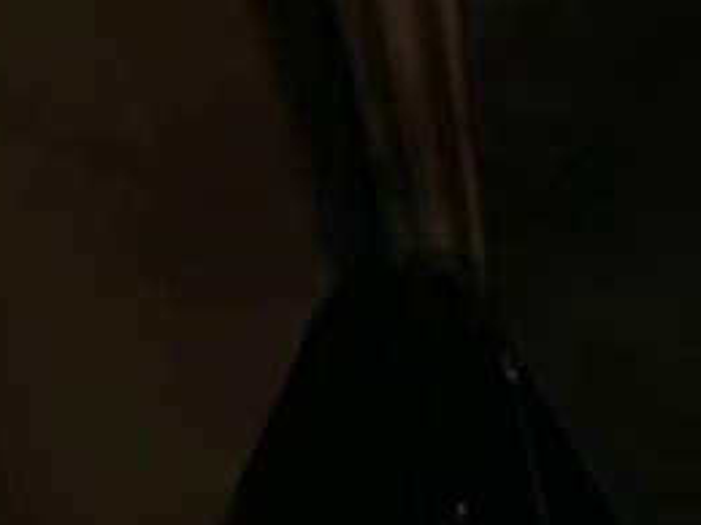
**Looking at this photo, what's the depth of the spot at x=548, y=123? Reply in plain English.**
The depth of the spot at x=548, y=123 is 93 millimetres.

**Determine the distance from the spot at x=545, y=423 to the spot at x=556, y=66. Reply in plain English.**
Taking depth into account, the spot at x=545, y=423 and the spot at x=556, y=66 are 28 millimetres apart.

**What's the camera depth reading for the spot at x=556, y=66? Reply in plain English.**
From where the picture was taken, the spot at x=556, y=66 is about 89 millimetres away.

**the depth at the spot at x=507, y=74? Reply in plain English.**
The spot at x=507, y=74 appears at a camera distance of 89 millimetres.

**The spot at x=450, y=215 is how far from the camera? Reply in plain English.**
The camera sees the spot at x=450, y=215 at a depth of 93 millimetres.

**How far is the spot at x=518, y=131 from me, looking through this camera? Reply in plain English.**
The spot at x=518, y=131 sits 94 millimetres from the camera.

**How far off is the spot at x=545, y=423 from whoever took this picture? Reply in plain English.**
The depth at the spot at x=545, y=423 is 83 millimetres.

